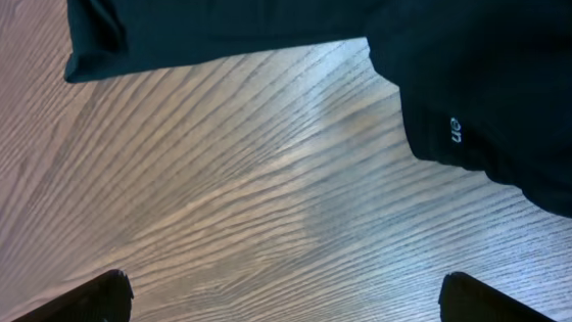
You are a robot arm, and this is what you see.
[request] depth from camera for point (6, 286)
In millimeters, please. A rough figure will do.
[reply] 418 millimetres.
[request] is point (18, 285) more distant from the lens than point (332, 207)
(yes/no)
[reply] Yes.
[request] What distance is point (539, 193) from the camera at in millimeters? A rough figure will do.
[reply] 161 millimetres.
